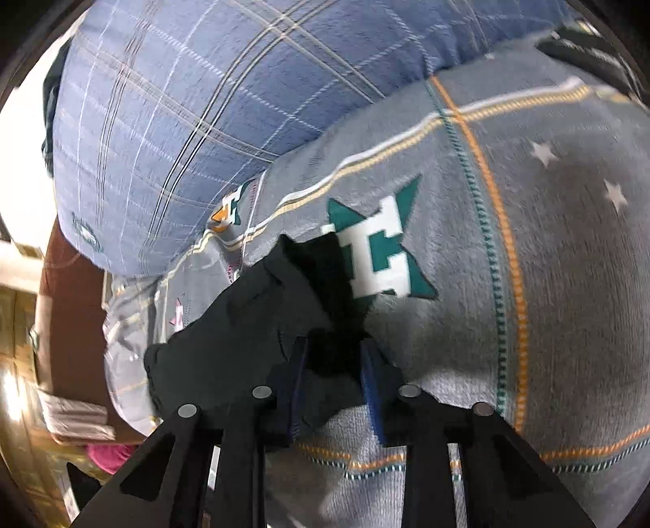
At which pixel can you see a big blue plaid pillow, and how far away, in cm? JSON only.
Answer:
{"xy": [202, 101], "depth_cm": 20.7}

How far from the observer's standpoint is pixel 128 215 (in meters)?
0.38

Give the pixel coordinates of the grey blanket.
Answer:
[548, 284]

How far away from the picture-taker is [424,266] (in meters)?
0.12

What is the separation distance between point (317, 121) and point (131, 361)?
30.87 inches

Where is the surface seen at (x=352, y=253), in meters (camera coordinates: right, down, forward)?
(0.013, -0.015, 0.149)

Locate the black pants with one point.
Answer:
[243, 325]

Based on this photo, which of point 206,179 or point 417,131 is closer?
point 417,131

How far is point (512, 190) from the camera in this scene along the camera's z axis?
0.304 ft

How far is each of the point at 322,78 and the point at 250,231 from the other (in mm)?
178

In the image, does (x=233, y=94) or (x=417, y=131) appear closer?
(x=417, y=131)

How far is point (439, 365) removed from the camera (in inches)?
4.00

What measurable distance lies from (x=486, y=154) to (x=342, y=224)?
0.10 meters

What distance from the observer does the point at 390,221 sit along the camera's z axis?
5.39 inches

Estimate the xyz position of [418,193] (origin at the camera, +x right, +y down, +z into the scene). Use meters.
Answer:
(0.049, -0.048, 0.129)

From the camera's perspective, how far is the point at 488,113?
0.343ft

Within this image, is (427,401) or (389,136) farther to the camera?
(389,136)

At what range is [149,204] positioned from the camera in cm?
35.7

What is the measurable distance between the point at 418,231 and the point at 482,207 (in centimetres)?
3.7

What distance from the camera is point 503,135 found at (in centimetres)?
9.7
